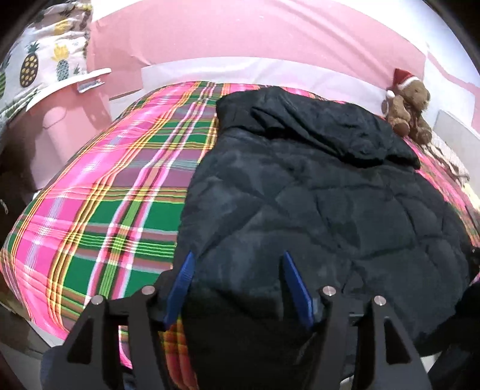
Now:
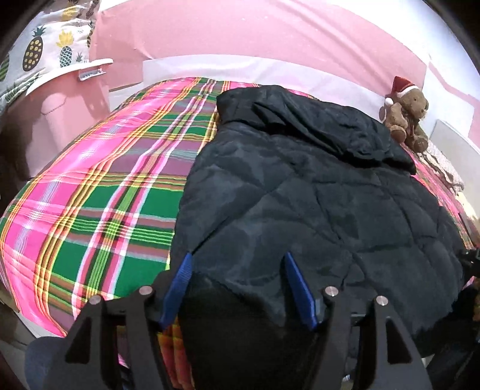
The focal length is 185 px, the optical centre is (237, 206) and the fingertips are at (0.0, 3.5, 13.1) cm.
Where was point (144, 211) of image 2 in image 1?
[147, 226]
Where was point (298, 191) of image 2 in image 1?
[298, 199]
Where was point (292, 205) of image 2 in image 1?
[291, 214]
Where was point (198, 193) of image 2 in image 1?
[198, 205]
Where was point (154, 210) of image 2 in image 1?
[157, 224]
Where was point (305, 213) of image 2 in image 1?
[305, 222]
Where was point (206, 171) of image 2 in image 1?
[206, 183]
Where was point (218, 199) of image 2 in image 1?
[218, 210]
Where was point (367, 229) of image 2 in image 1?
[368, 234]
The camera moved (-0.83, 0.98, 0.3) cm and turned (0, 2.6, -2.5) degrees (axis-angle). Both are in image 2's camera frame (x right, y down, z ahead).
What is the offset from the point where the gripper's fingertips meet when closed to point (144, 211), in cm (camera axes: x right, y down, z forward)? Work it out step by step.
Same point in image 1: (147, 226)
Lens distortion: small
With the camera's turn undone = (147, 226) rotated by (0, -2.6, 2.5) degrees = (136, 222)
Disparity in y = 222 - 211 = 11 px
Pixels from centre = 222 - 206 = 16 px
Depth = (focal length · move down - pixels from centre · move ahead) / disparity = (185 · 0.98 - 16 · 0.3) / 11 = (181.3 - 4.8) / 11 = 176.5 / 11 = 16.0 cm
Right of the camera ≈ -8.8 cm
Down from the camera ≈ 0.5 cm
From the fingertips = (right, down, depth) - fingertips = (-8.8, 0.5, 16.0) - (0.0, 3.5, 13.1) = (-8.8, -3.0, 2.9) cm
If I closed now, would that point be between the fingertips? no
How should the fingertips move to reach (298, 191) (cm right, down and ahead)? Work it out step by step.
Same point in image 1: (298, 199)
Lens distortion: small
With the camera's turn undone = (298, 199) rotated by (0, -2.6, 2.5) degrees = (289, 202)
Disparity in y = 202 - 191 = 11 px
Pixels from centre = 202 - 206 = -4 px
Depth = (focal length · move down - pixels from centre · move ahead) / disparity = (185 · 0.98 - (-4) · 0.3) / 11 = (181.3 - (-1.2)) / 11 = 182.5 / 11 = 16.6 cm
Right of the camera ≈ 5.8 cm
Down from the camera ≈ -1.4 cm
From the fingertips = (right, down, depth) - fingertips = (5.8, -1.4, 16.6) - (0.0, 3.5, 13.1) = (5.8, -4.9, 3.5) cm
If I closed now, would that point be between the fingertips? no
